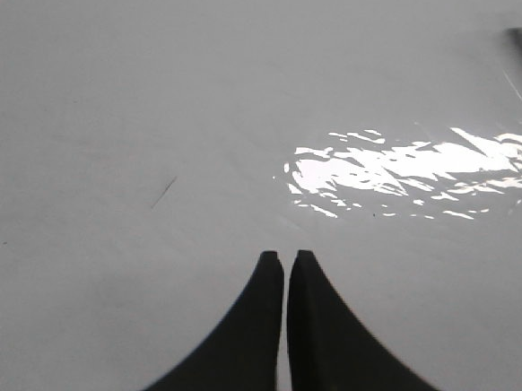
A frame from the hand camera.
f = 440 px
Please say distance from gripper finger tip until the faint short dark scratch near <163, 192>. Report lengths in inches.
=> From the end effector fingertips to the faint short dark scratch near <163, 192> it is 3.9 inches.
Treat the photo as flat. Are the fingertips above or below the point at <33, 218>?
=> In the photo, the fingertips are below the point at <33, 218>.
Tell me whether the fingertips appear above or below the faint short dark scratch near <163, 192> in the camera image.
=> The fingertips appear below the faint short dark scratch near <163, 192> in the camera image.
